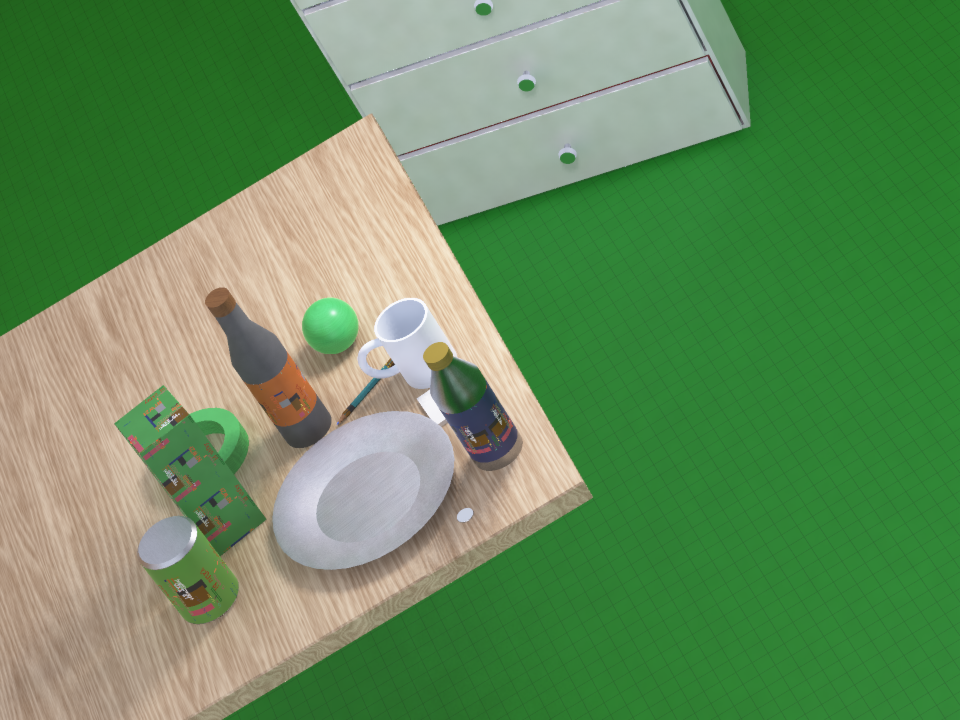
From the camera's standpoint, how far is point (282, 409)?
3.61 metres

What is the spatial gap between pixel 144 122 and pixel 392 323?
77.73 inches

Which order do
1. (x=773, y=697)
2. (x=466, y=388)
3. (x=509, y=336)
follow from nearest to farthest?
(x=466, y=388) < (x=773, y=697) < (x=509, y=336)

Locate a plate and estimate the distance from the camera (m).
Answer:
[363,490], 3.556 m

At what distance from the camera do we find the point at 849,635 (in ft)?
13.43

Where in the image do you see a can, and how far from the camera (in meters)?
[188, 569], 3.463 meters

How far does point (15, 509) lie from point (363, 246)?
1.723ft

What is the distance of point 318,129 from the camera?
5288 millimetres

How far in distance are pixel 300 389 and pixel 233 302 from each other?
0.15m

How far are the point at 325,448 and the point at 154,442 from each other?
23.1cm

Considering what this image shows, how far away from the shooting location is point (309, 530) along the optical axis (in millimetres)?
3544

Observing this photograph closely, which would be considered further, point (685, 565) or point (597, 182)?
point (597, 182)

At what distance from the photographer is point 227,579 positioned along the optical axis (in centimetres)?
351.3

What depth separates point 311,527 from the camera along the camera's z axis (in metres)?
3.55

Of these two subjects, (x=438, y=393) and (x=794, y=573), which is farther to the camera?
(x=794, y=573)

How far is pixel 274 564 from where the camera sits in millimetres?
3543

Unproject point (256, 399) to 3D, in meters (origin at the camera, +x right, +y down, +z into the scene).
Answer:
(-0.255, 0.045, 3.613)

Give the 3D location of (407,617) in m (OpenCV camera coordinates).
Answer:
(-0.102, 0.362, 4.447)

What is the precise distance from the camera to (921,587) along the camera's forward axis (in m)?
4.09
